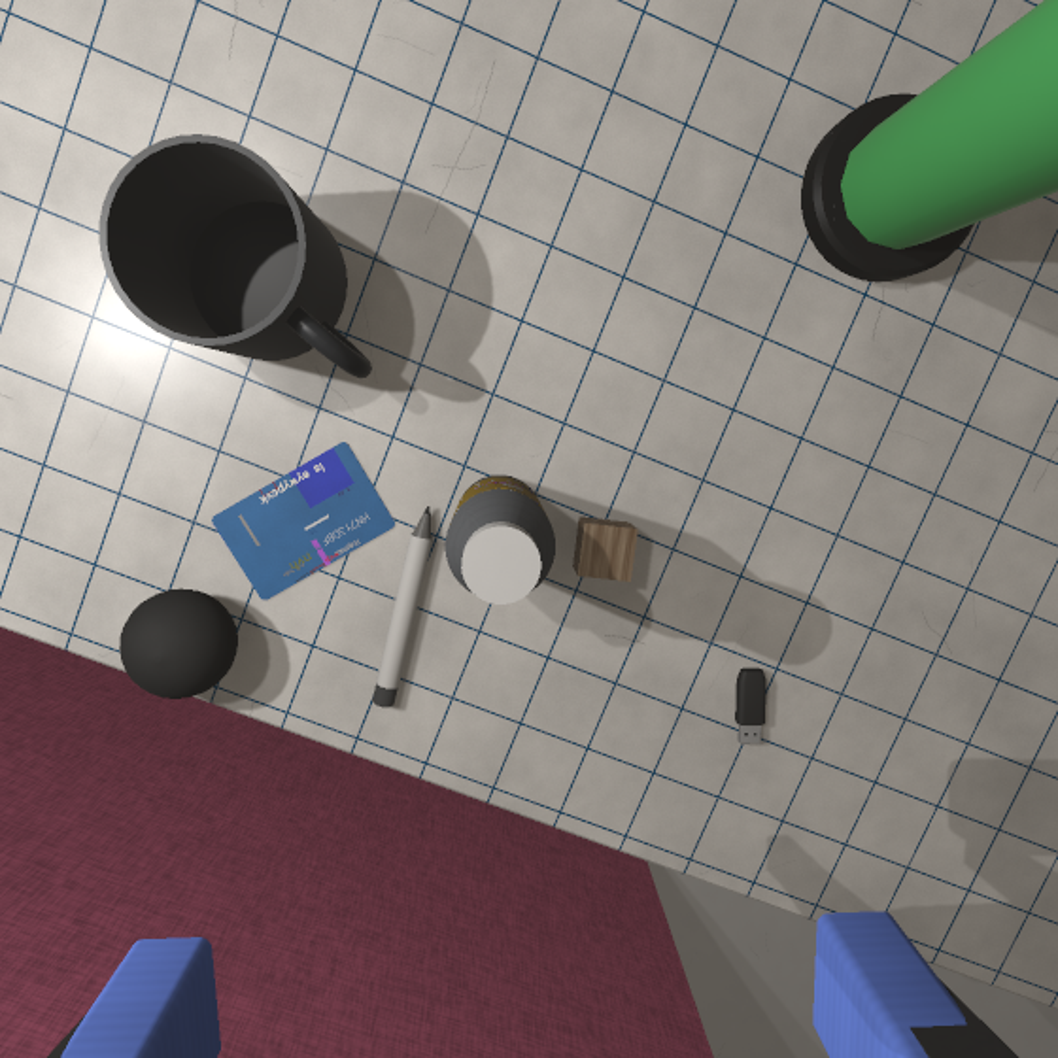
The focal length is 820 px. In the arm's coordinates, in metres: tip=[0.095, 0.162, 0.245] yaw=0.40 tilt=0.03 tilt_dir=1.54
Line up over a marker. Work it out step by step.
Marker: pixel (403, 613)
Where the gripper would land: (502, 591)
Error right in the image ~ -0.054 m
Error up in the image ~ -0.039 m
Image right, in the arm's axes = (cos(yaw), sin(yaw)) = (cos(0.40), sin(0.40)) = (0.921, 0.389)
Image up, in the arm's axes = (-sin(yaw), cos(yaw)) = (-0.389, 0.921)
Move = error right * image right + error up * image up = -0.054 * (0.921, 0.389) + (-0.039) * (-0.389, 0.921) = (-0.035, -0.057) m
New position = tip + move = (0.095, 0.162) + (-0.035, -0.057) = (0.060, 0.105) m
Length of the move = sqrt((-0.035)**2 + (-0.057)**2) = 0.067 m
Lined up before the move (within 0.02 m)? 0.067 >= 0.02, so no
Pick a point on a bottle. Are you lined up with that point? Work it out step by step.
Bottle: pixel (501, 545)
Where the gripper would land: (502, 591)
Error right in the image ~ 0.000 m
Error up in the image ~ 0.017 m
Image right, in the arm's axes = (cos(yaw), sin(yaw)) = (cos(0.40), sin(0.40)) = (0.921, 0.389)
Image up, in the arm's axes = (-sin(yaw), cos(yaw)) = (-0.389, 0.921)
Move = error right * image right + error up * image up = 0.000 * (0.921, 0.389) + 0.017 * (-0.389, 0.921) = (-0.007, 0.016) m
New position = tip + move = (0.095, 0.162) + (-0.007, 0.016) = (0.088, 0.178) m
Length of the move = sqrt((-0.007)**2 + 0.016**2) = 0.017 m
Lined up (within 0.02 m)? 0.017 < 0.02, so yes
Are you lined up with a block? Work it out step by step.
Block: pixel (605, 548)
Where the gripper would land: (502, 591)
Error right in the image ~ 0.055 m
Error up in the image ~ -0.005 m, after correcting for the viewing angle (in raw pixels, the point is above the landing spot)
Image right, in the arm's axes = (cos(yaw), sin(yaw)) = (cos(0.40), sin(0.40)) = (0.921, 0.389)
Image up, in the arm's axes = (-sin(yaw), cos(yaw)) = (-0.389, 0.921)
Move = error right * image right + error up * image up = 0.055 * (0.921, 0.389) + (-0.005) * (-0.389, 0.921) = (0.053, 0.017) m
New position = tip + move = (0.095, 0.162) + (0.053, 0.017) = (0.148, 0.179) m
Length of the move = sqrt(0.053**2 + 0.017**2) = 0.056 m
Lined up (within 0.02 m)? 0.056 >= 0.02, so no
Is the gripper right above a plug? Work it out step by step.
Plug: pixel (750, 705)
Where the gripper would land: (502, 591)
Error right in the image ~ 0.139 m
Error up in the image ~ -0.100 m
Image right, in the arm's axes = (cos(yaw), sin(yaw)) = (cos(0.40), sin(0.40)) = (0.921, 0.389)
Image up, in the arm's axes = (-sin(yaw), cos(yaw)) = (-0.389, 0.921)
Move = error right * image right + error up * image up = 0.139 * (0.921, 0.389) + (-0.100) * (-0.389, 0.921) = (0.167, -0.038) m
New position = tip + move = (0.095, 0.162) + (0.167, -0.038) = (0.262, 0.124) m
Length of the move = sqrt(0.167**2 + (-0.038)**2) = 0.171 m
Lined up (within 0.02 m)? 0.171 >= 0.02, so no
